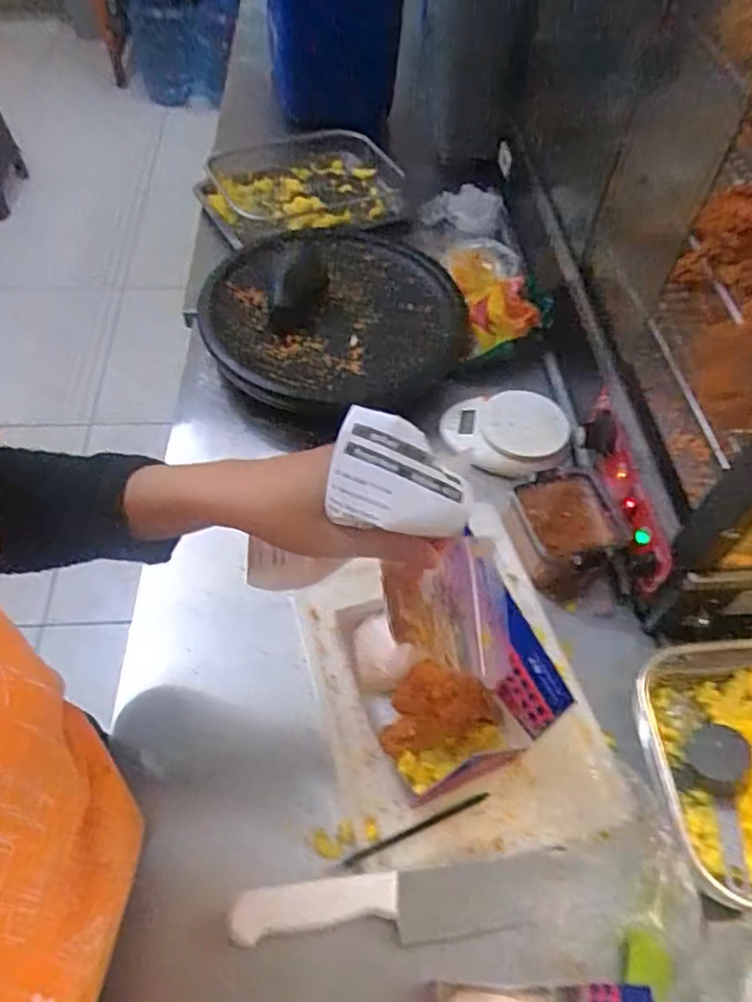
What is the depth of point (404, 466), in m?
0.320
